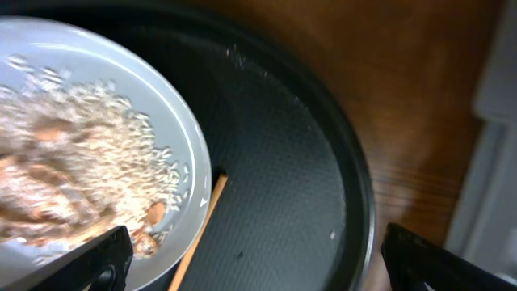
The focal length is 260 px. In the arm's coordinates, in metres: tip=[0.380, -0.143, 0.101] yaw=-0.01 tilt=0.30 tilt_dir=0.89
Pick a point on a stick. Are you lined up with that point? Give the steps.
Stick: pixel (223, 178)
Going straight down, the gripper lands at: (231, 158)
Gap right in the picture ≈ -0.006 m
Gap up in the picture ≈ -0.015 m
Picture right, in the arm's axes = (cos(yaw), sin(yaw)) = (cos(-0.01), sin(-0.01)) = (1.000, -0.010)
Picture up, in the arm's axes = (-sin(yaw), cos(yaw)) = (0.010, 1.000)
Move = gap right · picture right + gap up · picture up = -0.006 · (1.000, -0.010) + (-0.015) · (0.010, 1.000) = (-0.006, -0.015) m
Goal = tip + move = (0.380, -0.143) + (-0.006, -0.015) = (0.374, -0.158) m
Distance to move = √((-0.006)² + (-0.015)²) = 0.016 m
Lined up (within 0.02 m)? 0.016 < 0.02, so yes
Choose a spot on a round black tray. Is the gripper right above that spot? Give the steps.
Round black tray: pixel (287, 238)
Going straight down, the gripper lands at: (231, 158)
Gap right in the picture ≈ 0.049 m
Gap up in the picture ≈ -0.075 m
Picture right, in the arm's axes = (cos(yaw), sin(yaw)) = (cos(-0.01), sin(-0.01)) = (1.000, -0.010)
Picture up, in the arm's axes = (-sin(yaw), cos(yaw)) = (0.010, 1.000)
Move = gap right · picture right + gap up · picture up = 0.049 · (1.000, -0.010) + (-0.075) · (0.010, 1.000) = (0.048, -0.075) m
Goal = tip + move = (0.380, -0.143) + (0.048, -0.075) = (0.428, -0.218) m
Distance to move = √(0.048² + (-0.075)²) = 0.089 m
Lined up (within 0.02 m)? 0.089 ≥ 0.02, so no
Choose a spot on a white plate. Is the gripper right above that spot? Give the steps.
White plate: pixel (58, 47)
Going straight down, the gripper lands at: (231, 158)
Gap right in the picture ≈ -0.103 m
Gap up in the picture ≈ 0.077 m
Picture right, in the arm's axes = (cos(yaw), sin(yaw)) = (cos(-0.01), sin(-0.01)) = (1.000, -0.010)
Picture up, in the arm's axes = (-sin(yaw), cos(yaw)) = (0.010, 1.000)
Move = gap right · picture right + gap up · picture up = -0.103 · (1.000, -0.010) + 0.077 · (0.010, 1.000) = (-0.102, 0.078) m
Goal = tip + move = (0.380, -0.143) + (-0.102, 0.078) = (0.278, -0.065) m
Distance to move = √((-0.102)² + 0.078²) = 0.128 m
Lined up (within 0.02 m)? 0.128 ≥ 0.02, so no
